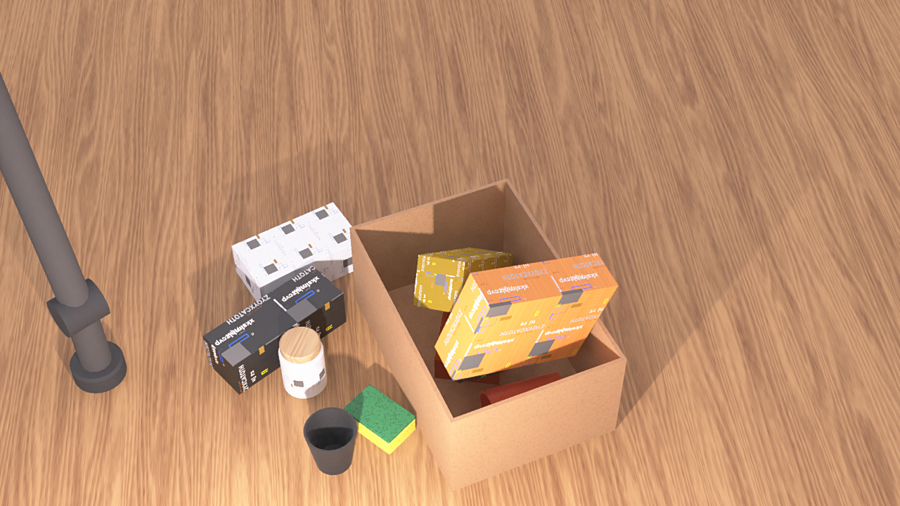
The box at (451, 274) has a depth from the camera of one hundred eighty-four centimetres.
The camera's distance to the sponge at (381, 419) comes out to one hundred eighty-six centimetres.
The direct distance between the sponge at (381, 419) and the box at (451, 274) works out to twenty-three centimetres.
